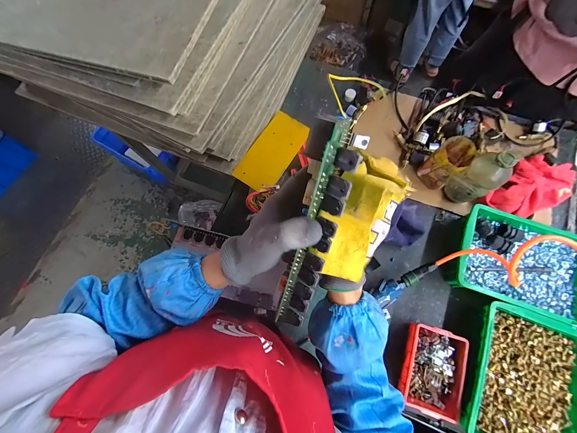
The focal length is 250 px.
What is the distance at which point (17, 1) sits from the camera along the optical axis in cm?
41.3

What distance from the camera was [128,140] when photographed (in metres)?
1.049

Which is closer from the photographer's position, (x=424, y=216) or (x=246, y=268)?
(x=246, y=268)

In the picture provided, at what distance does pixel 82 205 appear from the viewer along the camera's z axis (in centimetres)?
146.9

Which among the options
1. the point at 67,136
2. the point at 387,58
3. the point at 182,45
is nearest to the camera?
the point at 182,45

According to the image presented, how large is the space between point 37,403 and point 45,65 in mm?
507

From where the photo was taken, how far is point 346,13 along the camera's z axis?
1.615m

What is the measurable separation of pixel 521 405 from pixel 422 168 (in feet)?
1.543

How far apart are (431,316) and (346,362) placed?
0.345 meters

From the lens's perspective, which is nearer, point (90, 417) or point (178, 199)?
point (90, 417)

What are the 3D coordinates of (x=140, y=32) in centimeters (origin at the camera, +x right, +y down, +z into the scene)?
(-22.4, -28.0, 38.7)

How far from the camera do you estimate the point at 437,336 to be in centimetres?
50.2

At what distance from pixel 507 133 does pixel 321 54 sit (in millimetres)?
1388

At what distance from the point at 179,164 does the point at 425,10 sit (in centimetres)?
143.9

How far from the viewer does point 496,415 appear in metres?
0.436

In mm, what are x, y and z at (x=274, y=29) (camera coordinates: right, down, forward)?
(-27, -358, 489)

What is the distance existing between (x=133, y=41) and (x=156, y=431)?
0.477 m

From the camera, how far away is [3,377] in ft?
0.540

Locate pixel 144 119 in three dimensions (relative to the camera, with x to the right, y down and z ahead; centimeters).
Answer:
(-23.7, -16.0, 41.9)

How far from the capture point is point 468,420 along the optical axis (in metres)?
0.427

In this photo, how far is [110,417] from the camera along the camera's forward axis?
0.534ft

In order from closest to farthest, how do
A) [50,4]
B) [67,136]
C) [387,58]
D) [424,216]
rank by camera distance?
[50,4] → [424,216] → [67,136] → [387,58]

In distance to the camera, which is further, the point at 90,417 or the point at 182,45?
the point at 182,45
